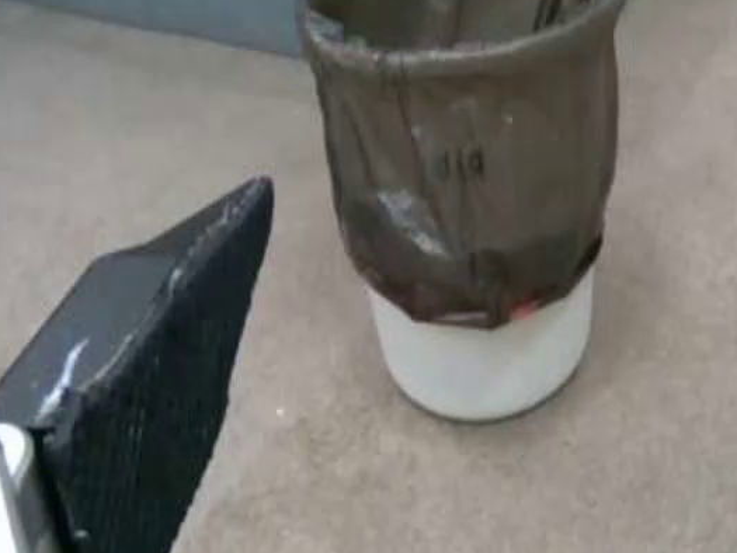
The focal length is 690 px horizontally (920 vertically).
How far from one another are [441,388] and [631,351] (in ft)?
0.577

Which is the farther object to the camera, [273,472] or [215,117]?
[215,117]

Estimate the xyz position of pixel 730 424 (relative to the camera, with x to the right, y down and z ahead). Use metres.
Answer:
(0.282, 0.088, 0.510)

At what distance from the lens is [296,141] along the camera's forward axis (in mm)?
1008

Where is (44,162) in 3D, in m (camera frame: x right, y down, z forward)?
(-0.472, -0.129, 1.100)

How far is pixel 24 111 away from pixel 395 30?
0.878 m

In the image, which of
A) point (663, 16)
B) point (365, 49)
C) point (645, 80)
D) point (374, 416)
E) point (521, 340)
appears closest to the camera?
point (365, 49)

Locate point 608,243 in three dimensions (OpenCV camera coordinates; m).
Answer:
(0.252, -0.024, 0.700)

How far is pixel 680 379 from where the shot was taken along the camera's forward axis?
55.1 cm

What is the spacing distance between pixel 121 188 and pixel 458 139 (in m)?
0.671

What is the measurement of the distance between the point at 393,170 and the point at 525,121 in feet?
0.298

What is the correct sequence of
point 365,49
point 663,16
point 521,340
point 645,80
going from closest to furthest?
point 365,49
point 521,340
point 645,80
point 663,16

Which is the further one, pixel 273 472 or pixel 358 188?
pixel 273 472

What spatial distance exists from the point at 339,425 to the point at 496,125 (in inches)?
10.01

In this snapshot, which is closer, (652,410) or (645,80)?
(652,410)

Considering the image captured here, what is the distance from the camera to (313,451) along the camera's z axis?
582mm

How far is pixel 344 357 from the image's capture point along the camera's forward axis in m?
0.658

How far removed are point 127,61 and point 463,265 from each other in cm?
106.6

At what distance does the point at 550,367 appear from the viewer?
54.1cm

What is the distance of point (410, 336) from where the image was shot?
1.803 feet

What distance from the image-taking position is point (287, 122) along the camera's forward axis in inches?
41.40

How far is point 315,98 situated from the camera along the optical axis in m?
1.098

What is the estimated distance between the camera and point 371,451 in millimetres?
569
